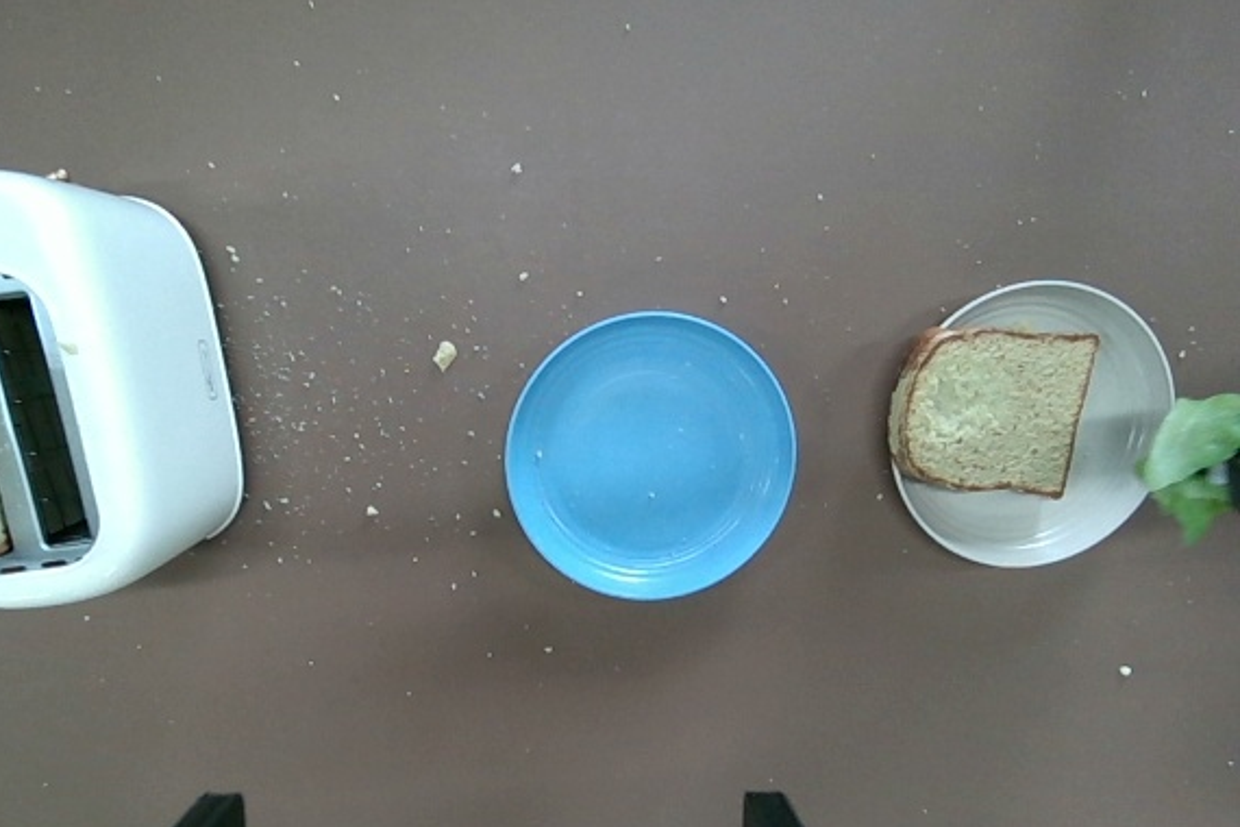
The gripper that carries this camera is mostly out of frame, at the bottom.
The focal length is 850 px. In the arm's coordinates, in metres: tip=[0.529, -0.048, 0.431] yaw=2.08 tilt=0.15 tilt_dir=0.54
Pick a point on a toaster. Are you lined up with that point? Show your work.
Toaster: at (68, 288)
Spot straight below the gripper: (532, 440)
Offset right in the picture ≈ -0.223 m
Offset up in the picture ≈ 0.105 m
Picture right, in the arm's axes = (cos(yaw), sin(yaw)) = (cos(2.08), sin(2.08)) = (-0.487, 0.873)
Picture up, in the arm's axes = (-sin(yaw), cos(yaw)) = (-0.873, -0.487)
Move = offset right · picture right + offset up · picture up = -0.223 · (-0.487, 0.873) + 0.105 · (-0.873, -0.487) = (0.017, -0.246) m
Target = tip + move = (0.529, -0.048) + (0.017, -0.246) = (0.546, -0.294) m
Distance to move = √(0.017² + (-0.246)²) = 0.247 m
Lined up (within 0.02 m)? 0.247 ≥ 0.02, so no
